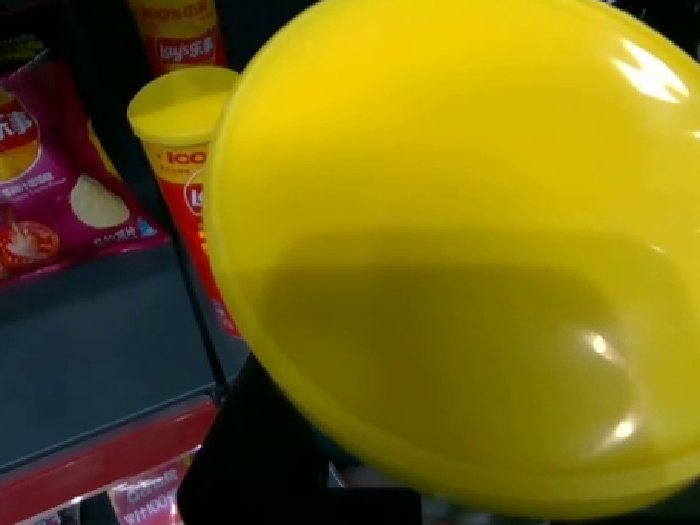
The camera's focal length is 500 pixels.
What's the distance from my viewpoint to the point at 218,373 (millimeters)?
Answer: 413 mm.
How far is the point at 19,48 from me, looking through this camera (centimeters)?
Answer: 42.5 cm.
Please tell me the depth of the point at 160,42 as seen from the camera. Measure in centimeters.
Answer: 42.6 cm.
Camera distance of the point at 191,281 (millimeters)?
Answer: 468 mm.
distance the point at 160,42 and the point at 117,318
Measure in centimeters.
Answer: 23.3 cm.
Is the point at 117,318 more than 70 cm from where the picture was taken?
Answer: No.
